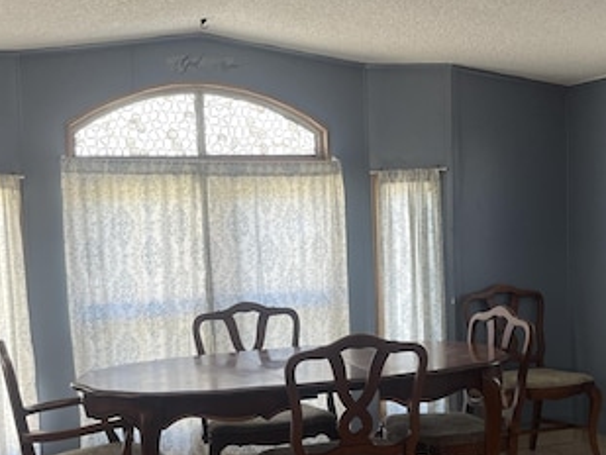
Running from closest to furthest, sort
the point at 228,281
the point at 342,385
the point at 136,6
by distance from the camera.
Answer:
the point at 342,385
the point at 136,6
the point at 228,281

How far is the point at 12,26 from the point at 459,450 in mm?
2508

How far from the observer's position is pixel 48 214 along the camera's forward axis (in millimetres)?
4633

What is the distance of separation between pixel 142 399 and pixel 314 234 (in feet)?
6.66

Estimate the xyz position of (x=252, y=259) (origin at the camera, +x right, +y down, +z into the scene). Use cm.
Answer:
(-26, 17, 487)

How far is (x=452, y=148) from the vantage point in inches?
199

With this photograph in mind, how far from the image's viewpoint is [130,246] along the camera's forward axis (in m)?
4.71

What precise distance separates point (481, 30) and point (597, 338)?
1.93m

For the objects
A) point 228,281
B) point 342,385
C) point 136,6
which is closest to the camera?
point 342,385

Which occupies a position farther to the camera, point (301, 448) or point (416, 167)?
point (416, 167)

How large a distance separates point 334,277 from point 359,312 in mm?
280

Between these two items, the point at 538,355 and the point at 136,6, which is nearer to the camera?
the point at 136,6

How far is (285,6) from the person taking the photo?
13.5ft

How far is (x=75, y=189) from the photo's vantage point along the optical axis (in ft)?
15.2

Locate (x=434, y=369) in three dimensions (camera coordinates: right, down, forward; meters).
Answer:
(0.47, 0.51, 3.34)

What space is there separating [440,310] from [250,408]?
81.8 inches

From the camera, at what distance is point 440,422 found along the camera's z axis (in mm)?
3678

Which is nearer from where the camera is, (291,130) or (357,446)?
(357,446)

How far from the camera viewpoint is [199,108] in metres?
4.91

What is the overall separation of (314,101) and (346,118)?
195 mm

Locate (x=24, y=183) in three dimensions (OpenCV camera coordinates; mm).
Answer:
(-1321, -203, 4592)

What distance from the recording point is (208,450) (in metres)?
4.36

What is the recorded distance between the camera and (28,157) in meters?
4.61
